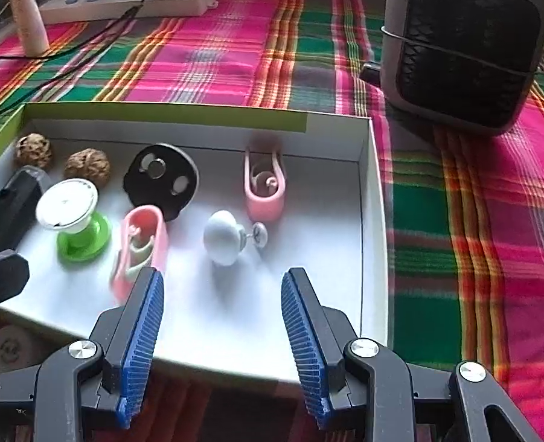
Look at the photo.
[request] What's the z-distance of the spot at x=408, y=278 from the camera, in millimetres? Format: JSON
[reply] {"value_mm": 183}
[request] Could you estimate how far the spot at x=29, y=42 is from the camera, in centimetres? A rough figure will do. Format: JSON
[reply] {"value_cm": 32}
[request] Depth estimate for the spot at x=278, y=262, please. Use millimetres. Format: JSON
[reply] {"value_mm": 186}
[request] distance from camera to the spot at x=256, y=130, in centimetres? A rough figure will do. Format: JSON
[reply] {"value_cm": 22}
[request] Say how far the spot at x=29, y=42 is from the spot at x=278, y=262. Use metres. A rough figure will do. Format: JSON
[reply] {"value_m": 0.38}
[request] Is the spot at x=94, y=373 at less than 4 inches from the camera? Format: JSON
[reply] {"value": true}
